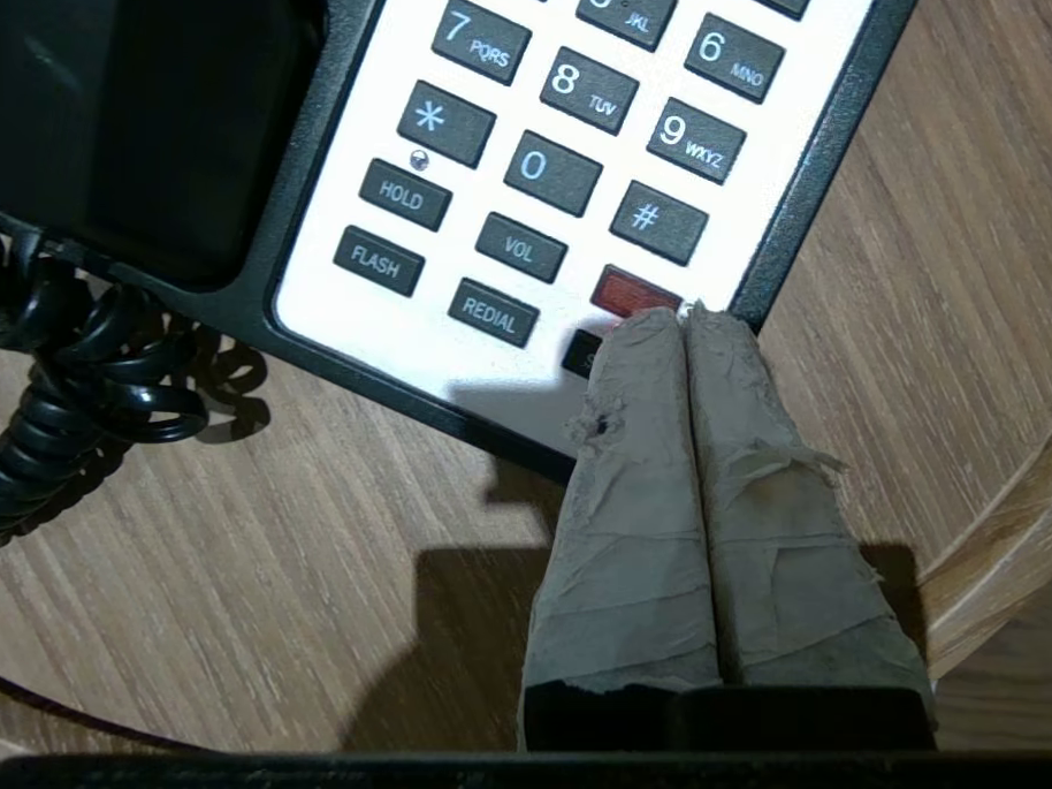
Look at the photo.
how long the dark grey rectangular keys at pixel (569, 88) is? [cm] About 1.4 centimetres.
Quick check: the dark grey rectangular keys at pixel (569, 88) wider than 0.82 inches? No.
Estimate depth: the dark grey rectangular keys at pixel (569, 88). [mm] About 127 millimetres.
